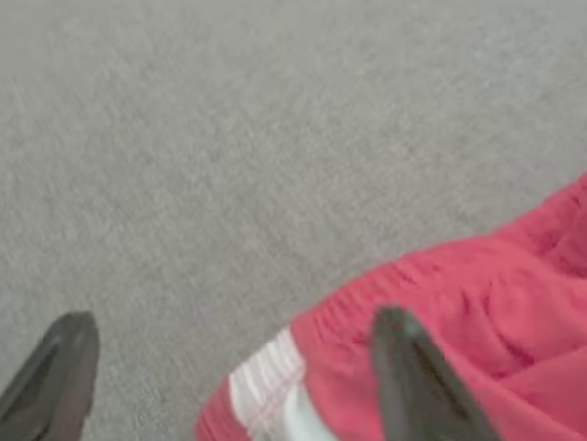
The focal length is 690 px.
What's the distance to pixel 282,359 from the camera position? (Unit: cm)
about 14.5 cm
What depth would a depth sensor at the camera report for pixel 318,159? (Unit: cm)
about 22.7 cm
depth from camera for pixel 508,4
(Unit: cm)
about 27.2 cm
